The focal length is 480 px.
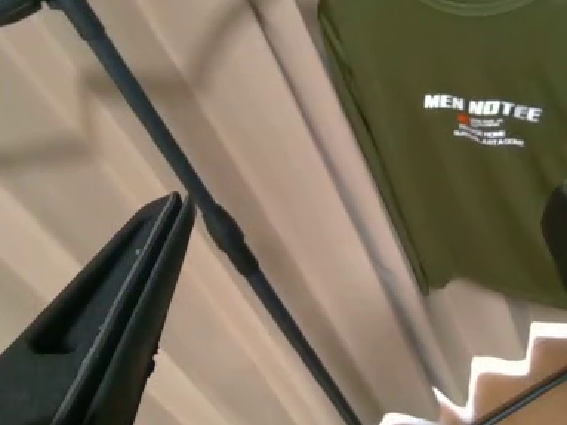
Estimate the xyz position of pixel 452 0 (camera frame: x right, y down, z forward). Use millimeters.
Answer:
(210, -263, 583)

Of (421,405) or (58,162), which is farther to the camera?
(421,405)

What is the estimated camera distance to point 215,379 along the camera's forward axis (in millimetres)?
1012

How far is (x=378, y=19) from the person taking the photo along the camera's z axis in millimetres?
674

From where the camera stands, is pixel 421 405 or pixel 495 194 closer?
pixel 495 194

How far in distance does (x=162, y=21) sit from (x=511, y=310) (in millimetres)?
937

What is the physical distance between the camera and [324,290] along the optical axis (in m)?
0.948

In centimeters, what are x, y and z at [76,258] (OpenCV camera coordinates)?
(-31.9, 7.2, 78.0)

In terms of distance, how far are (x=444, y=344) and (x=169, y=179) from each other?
74.8 centimetres

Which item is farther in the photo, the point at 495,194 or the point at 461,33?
the point at 495,194

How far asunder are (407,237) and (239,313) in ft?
1.161

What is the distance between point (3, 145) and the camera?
0.671 meters

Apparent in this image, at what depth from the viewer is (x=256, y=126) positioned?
741 mm

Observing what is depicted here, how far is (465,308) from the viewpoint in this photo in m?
1.082

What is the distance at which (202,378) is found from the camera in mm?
997

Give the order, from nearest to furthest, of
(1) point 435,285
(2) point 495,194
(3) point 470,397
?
(2) point 495,194, (1) point 435,285, (3) point 470,397

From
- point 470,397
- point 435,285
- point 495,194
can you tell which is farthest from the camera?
point 470,397

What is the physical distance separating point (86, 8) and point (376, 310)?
76.0 cm

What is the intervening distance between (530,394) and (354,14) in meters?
0.984

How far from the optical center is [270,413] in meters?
1.128

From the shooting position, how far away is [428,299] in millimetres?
1010

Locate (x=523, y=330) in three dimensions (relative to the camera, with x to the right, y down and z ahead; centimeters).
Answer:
(59.5, 29.4, 112.7)

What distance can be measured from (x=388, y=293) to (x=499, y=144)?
16.32 inches
